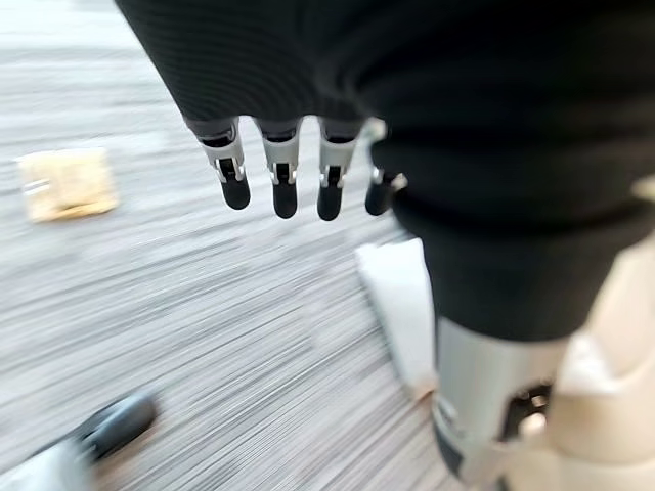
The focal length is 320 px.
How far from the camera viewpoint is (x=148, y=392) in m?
0.523

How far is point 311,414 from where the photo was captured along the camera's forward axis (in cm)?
65.9

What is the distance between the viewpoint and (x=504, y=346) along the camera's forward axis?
6.8 cm

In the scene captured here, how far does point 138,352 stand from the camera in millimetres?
525

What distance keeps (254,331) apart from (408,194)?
1.997 ft

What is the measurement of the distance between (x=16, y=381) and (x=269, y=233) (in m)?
0.450

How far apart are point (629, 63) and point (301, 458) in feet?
2.387

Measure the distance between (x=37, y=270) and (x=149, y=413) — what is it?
10.84 inches

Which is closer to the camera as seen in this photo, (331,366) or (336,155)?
(336,155)

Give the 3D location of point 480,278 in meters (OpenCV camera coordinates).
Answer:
(0.029, 0.003, 0.063)

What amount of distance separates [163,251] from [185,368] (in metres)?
0.210

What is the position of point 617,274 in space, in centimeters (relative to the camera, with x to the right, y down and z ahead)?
(55.7, 2.1, 63.0)

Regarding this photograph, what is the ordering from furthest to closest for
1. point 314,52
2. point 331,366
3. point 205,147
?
point 331,366 → point 205,147 → point 314,52

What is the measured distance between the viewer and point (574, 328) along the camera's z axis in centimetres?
6.6

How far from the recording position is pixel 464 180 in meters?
0.056

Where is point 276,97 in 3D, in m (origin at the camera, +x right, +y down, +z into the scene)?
(-0.014, -0.042, 0.080)

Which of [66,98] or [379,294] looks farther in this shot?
[379,294]

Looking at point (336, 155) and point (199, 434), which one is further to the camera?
point (199, 434)

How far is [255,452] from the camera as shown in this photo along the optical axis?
59.3 cm

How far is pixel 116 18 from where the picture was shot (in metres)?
0.580

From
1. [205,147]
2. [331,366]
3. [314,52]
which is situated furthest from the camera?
[331,366]

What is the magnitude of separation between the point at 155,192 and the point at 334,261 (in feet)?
1.270

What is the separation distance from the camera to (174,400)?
1.776 feet
